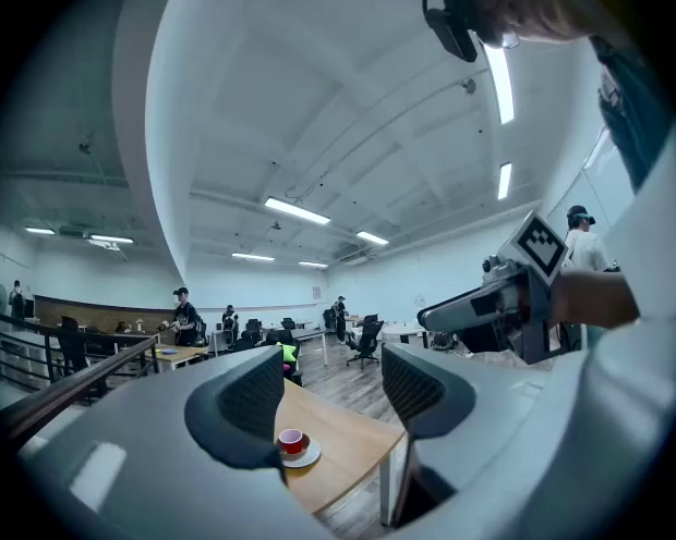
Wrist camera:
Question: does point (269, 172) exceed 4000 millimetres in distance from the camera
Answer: no

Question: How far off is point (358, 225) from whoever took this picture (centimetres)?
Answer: 519 centimetres

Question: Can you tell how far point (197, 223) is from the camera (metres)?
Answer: 3.51 metres

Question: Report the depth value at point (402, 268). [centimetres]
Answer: 551 centimetres

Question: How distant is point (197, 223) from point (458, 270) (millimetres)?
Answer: 7509 millimetres

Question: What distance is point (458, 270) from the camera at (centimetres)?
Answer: 427 centimetres

